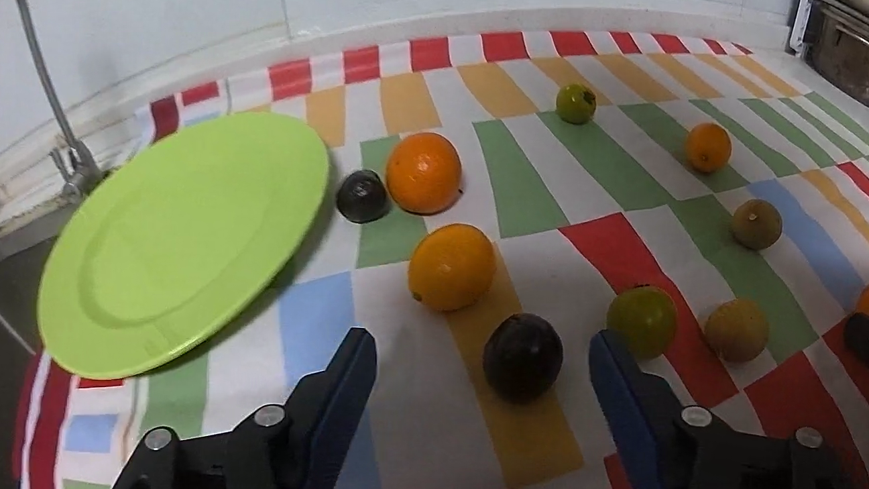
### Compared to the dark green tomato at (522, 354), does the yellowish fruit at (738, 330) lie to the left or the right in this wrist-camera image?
right

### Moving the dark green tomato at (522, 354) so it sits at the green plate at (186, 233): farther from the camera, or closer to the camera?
farther

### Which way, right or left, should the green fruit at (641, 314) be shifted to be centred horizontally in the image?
left

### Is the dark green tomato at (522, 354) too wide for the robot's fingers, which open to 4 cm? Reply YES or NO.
NO

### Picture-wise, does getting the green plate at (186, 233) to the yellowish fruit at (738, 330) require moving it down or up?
down

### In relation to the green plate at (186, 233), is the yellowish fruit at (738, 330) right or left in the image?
right

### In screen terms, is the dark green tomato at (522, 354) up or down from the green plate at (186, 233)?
down

